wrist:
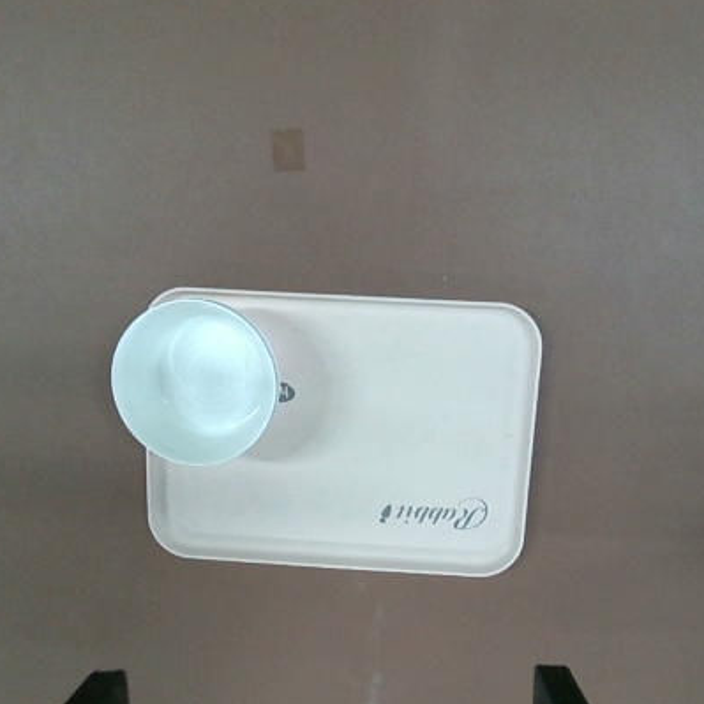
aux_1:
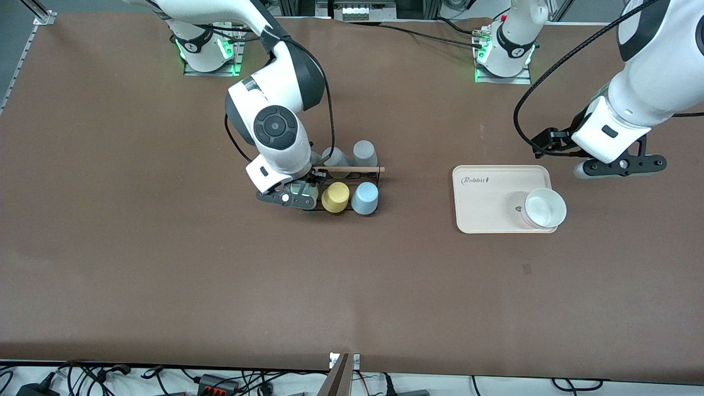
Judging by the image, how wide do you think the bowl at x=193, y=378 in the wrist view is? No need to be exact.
119 mm
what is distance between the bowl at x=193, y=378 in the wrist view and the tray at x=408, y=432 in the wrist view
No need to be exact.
173 mm
